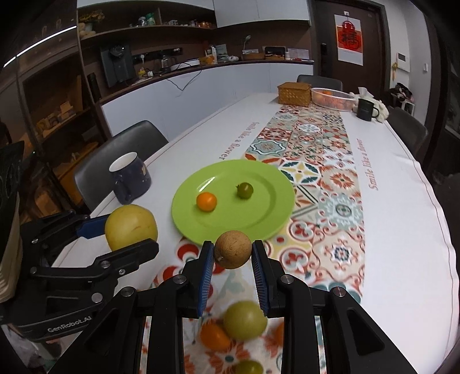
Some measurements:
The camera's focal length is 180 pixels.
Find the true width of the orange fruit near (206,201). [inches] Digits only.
1.4
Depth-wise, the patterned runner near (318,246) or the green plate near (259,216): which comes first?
patterned runner
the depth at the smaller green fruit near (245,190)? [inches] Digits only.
12.0
